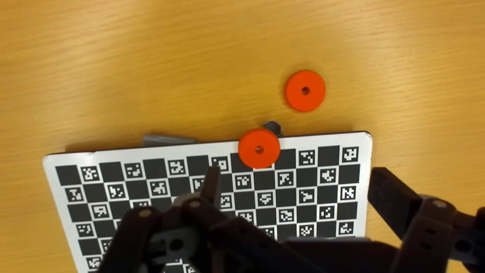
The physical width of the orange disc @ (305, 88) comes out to 0.037 m.
